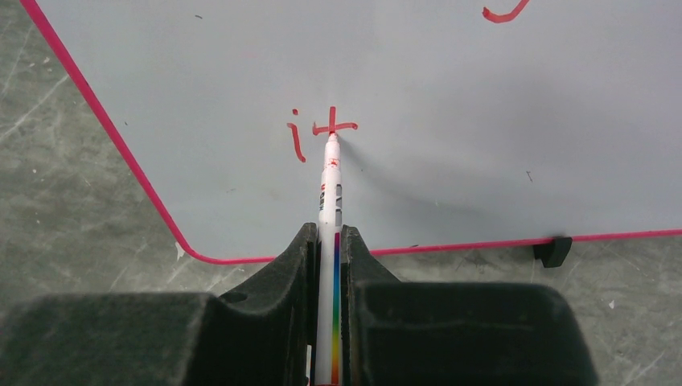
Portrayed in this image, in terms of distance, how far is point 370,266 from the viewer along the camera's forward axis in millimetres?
100

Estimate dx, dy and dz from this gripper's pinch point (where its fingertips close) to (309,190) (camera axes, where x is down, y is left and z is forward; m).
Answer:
(-0.020, 0.018, 0.067)

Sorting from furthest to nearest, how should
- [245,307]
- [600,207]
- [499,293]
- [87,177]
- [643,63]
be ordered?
[87,177] → [600,207] → [643,63] → [245,307] → [499,293]

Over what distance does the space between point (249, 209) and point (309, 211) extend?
1.52 inches

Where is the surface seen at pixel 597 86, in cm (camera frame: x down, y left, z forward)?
(-5.2, -12.4, 17.1)

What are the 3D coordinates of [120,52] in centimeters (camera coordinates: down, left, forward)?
(-6.2, 10.2, 15.5)

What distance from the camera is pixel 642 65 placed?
16.4 centimetres

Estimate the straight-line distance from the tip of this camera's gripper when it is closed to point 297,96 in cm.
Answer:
7.2

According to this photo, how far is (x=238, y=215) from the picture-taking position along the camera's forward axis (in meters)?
0.231

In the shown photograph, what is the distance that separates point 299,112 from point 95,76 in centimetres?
9.7

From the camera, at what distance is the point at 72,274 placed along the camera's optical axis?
0.287 metres

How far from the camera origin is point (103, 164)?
300mm

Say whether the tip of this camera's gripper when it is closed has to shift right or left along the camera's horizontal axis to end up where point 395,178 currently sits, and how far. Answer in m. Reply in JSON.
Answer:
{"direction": "right", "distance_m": 0.035}

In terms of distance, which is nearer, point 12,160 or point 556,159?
point 556,159

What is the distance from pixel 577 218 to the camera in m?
0.241

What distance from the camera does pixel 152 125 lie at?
0.596ft

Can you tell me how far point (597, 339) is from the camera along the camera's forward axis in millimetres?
274

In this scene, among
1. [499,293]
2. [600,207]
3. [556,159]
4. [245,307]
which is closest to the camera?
[499,293]

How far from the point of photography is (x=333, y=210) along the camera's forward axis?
145mm

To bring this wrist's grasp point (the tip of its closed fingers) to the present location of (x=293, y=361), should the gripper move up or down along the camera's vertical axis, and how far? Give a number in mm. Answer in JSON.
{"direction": "down", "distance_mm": 22}

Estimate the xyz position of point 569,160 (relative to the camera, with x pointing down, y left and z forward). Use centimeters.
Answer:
(-1.8, -13.1, 20.4)

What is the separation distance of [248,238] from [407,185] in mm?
117

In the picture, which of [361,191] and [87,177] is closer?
[361,191]

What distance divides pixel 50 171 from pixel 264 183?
22.6cm

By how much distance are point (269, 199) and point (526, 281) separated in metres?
0.214

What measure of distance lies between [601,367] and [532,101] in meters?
0.232
